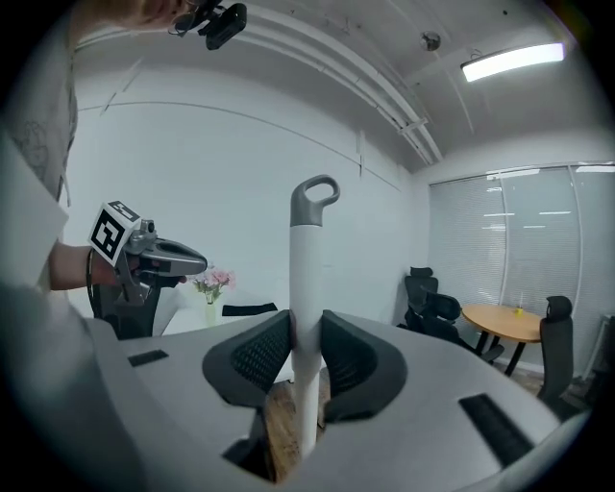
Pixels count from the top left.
Which one is deeper in the image, the spot at x=293, y=130 or the spot at x=357, y=199?
(a) the spot at x=293, y=130
(b) the spot at x=357, y=199

b

Distance, the spot at x=381, y=164 to the spot at x=357, y=199?
(a) 35 centimetres
(b) 74 centimetres
(c) 17 centimetres
(d) 157 centimetres

b

Between the spot at x=244, y=200 and the spot at x=417, y=190, how far is it?
(a) 423 centimetres
(b) 251 centimetres
(c) 710 centimetres

b

